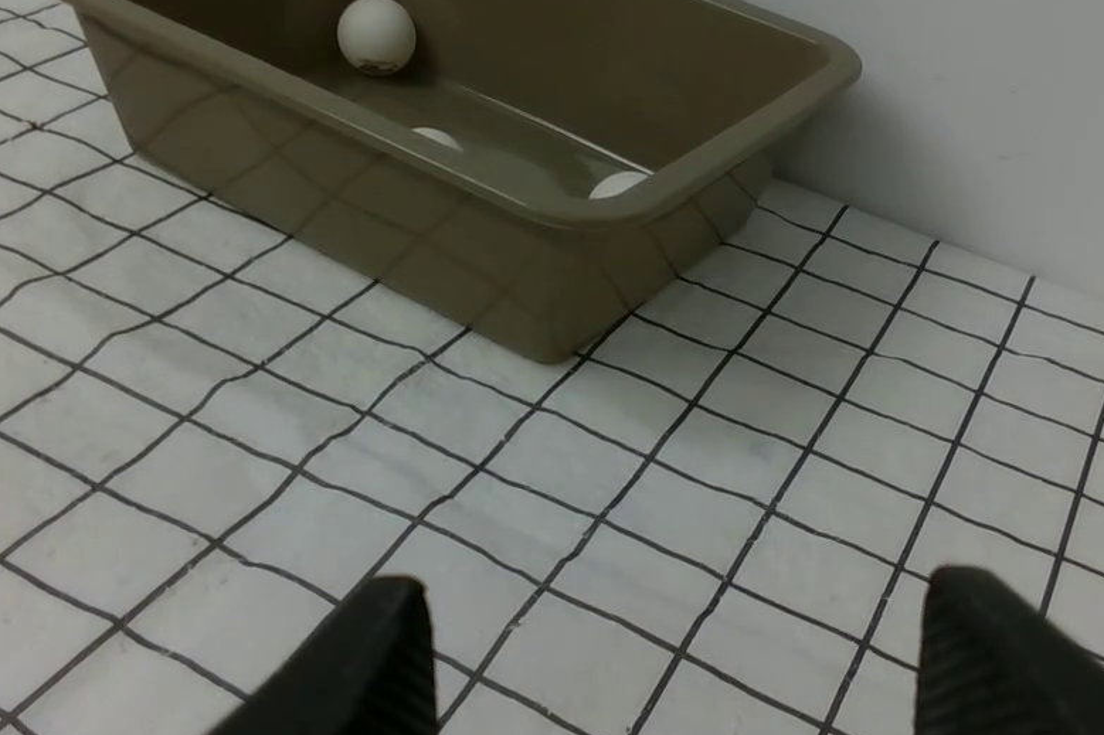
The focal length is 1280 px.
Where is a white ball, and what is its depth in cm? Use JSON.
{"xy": [374, 31], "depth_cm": 65.9}
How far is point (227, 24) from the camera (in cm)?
61.5
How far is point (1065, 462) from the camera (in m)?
0.496
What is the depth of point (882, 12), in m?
0.591
